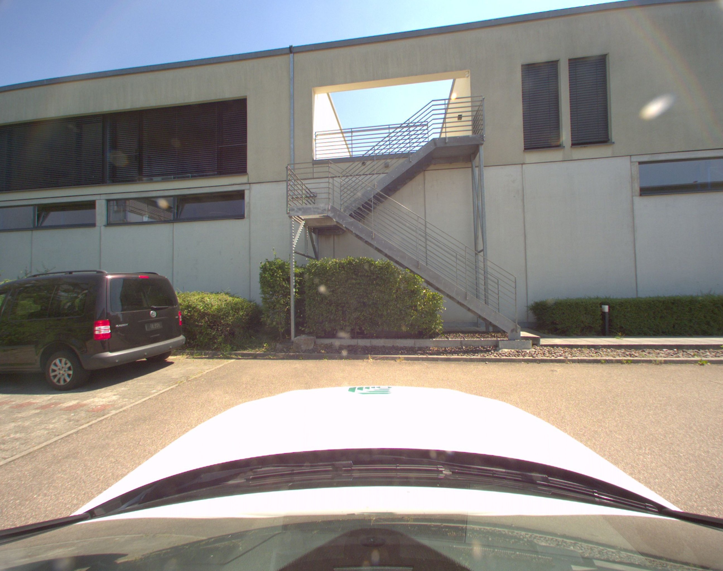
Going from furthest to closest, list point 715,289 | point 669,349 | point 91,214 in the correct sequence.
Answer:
1. point 91,214
2. point 715,289
3. point 669,349

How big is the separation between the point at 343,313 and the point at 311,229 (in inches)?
120

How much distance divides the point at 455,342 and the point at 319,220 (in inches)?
186

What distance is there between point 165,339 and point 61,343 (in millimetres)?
1453

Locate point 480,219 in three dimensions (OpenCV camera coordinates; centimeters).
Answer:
(313, -174, 741)

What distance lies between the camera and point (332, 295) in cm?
628

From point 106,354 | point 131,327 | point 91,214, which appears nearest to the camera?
point 106,354

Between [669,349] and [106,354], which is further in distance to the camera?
[669,349]

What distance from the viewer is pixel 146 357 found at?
4.75m

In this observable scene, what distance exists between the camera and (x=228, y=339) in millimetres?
6726

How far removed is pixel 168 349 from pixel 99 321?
3.76 ft

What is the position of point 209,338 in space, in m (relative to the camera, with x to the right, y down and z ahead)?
(-3.78, 1.29, 6.52)

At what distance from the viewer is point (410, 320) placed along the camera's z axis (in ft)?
20.1

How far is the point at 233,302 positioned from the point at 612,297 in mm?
10377

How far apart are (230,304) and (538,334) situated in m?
7.78

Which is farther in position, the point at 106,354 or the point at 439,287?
the point at 439,287

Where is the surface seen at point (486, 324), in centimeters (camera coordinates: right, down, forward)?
(312, 104, 704)

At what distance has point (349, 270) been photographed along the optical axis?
20.3 feet

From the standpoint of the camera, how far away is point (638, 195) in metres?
7.62

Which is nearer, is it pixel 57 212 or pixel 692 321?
pixel 692 321

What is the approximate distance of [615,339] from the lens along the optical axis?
599 centimetres

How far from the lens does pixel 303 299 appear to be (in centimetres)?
711

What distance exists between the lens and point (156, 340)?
16.4 feet
